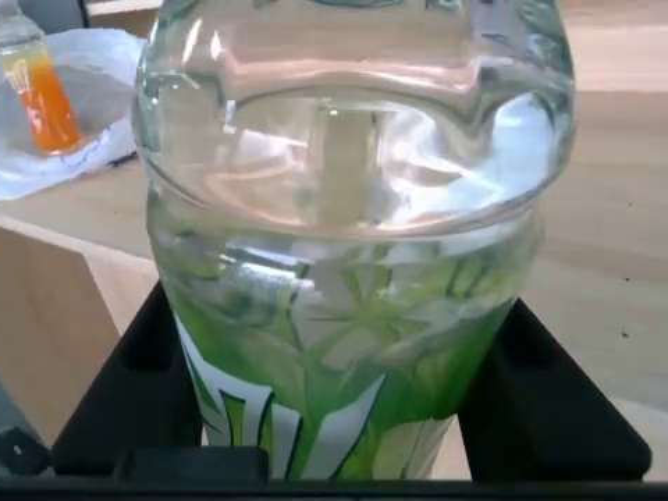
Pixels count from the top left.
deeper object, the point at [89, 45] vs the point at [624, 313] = point at [89, 45]
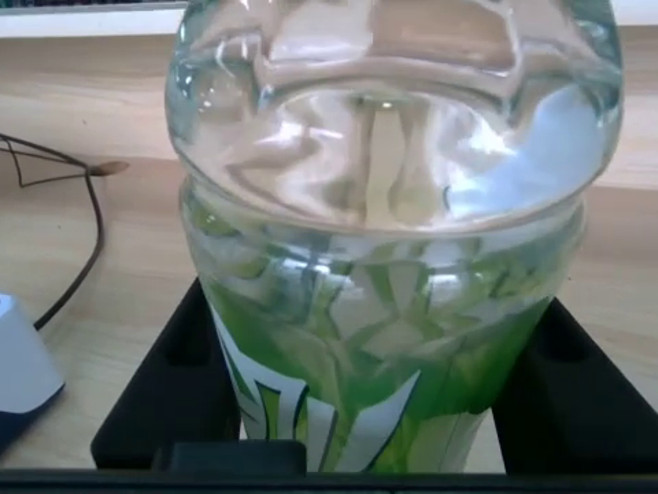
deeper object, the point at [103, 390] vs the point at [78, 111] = point at [78, 111]
